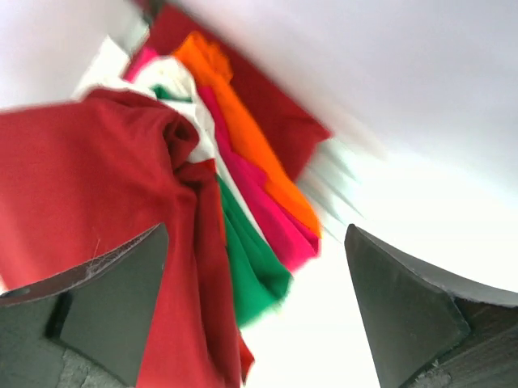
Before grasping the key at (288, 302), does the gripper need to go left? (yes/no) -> The camera can't see the key from here.
